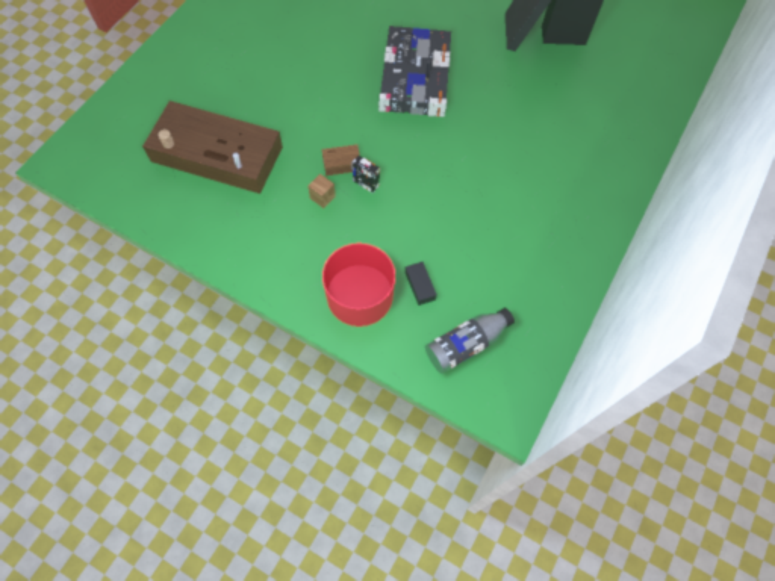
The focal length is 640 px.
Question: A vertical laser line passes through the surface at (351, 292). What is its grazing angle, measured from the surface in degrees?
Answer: 90

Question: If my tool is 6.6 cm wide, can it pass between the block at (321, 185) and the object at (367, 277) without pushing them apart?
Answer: yes

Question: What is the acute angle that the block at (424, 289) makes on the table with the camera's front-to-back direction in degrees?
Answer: 22

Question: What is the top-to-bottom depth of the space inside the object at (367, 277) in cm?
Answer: 7.1

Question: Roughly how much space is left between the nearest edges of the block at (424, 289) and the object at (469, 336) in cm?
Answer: 6.3

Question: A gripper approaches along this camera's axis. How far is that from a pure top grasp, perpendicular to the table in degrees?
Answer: 24

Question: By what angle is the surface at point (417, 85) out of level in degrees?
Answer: 0

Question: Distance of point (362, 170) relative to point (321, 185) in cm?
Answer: 7.4

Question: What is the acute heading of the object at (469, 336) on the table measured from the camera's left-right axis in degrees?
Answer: 31

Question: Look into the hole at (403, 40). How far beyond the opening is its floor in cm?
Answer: 0.6

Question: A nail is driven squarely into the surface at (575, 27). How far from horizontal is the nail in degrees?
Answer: 0

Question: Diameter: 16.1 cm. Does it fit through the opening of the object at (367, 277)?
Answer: no

